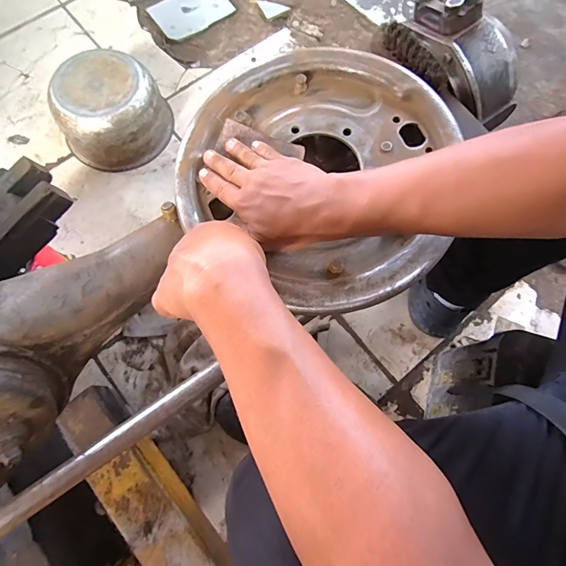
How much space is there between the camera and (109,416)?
1.689 ft

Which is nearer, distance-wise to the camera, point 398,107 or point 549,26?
point 398,107

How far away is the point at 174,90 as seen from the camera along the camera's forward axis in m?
0.863

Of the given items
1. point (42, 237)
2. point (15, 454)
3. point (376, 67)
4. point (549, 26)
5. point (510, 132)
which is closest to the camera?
point (510, 132)

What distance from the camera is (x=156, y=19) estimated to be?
91.2 cm

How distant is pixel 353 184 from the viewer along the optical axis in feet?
0.984

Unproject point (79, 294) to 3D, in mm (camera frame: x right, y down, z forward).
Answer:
(-203, 12, 370)

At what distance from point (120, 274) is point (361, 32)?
0.897 metres

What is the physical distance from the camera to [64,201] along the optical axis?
54.7 centimetres

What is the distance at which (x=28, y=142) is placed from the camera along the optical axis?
81.1 centimetres

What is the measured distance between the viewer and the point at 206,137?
408 millimetres

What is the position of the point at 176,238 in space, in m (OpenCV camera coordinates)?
(-0.116, -0.048, 0.403)

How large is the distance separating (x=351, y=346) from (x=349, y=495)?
547mm

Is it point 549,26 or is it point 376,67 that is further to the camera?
point 549,26

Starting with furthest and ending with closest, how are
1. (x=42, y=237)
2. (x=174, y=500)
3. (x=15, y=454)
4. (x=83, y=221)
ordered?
(x=83, y=221) → (x=42, y=237) → (x=174, y=500) → (x=15, y=454)

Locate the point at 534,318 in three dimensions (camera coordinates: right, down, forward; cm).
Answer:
(49.2, 7.0, 72.3)

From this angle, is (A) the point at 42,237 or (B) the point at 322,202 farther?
(A) the point at 42,237

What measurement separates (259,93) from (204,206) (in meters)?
0.147

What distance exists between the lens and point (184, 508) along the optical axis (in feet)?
1.612

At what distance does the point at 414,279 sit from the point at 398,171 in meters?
0.111

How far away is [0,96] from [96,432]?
2.657ft

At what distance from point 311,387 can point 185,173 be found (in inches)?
11.48

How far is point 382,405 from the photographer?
67.4 centimetres
